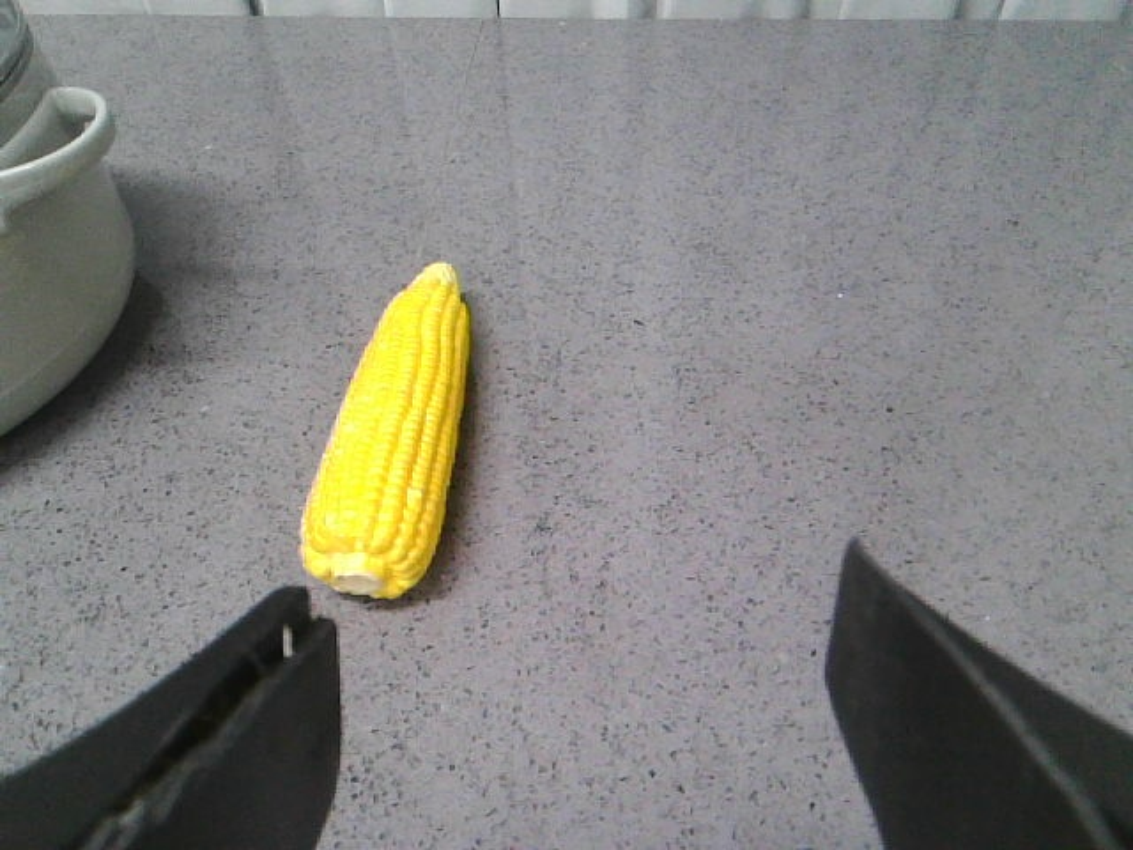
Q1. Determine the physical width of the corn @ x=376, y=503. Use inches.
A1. About 1.9 inches

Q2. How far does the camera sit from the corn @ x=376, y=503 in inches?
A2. About 12.3 inches

